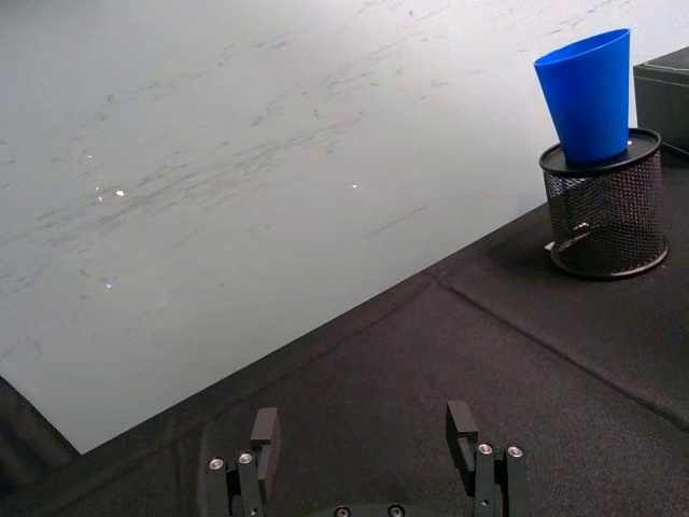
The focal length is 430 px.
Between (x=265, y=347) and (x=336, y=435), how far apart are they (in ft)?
1.483

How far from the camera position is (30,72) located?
1.719 ft

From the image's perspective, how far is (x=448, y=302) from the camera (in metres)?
0.401

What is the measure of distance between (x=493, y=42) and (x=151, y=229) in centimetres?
61.7

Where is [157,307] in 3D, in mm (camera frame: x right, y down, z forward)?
(-295, 86, 660)

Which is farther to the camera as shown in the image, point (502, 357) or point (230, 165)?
point (230, 165)

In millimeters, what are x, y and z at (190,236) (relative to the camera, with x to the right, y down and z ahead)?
(-237, -24, 642)

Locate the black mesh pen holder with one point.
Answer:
[605, 221]

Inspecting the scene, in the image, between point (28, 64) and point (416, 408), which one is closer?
point (416, 408)

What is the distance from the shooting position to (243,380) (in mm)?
411

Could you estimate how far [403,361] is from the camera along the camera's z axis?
353mm

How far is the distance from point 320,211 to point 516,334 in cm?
42.2

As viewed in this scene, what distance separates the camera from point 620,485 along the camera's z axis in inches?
8.35

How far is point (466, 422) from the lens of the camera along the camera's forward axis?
16.2 cm

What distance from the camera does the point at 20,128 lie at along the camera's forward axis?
0.538 meters

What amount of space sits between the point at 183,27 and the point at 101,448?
0.509 metres

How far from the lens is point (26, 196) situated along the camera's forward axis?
56.2cm

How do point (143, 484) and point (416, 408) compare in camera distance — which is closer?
point (416, 408)
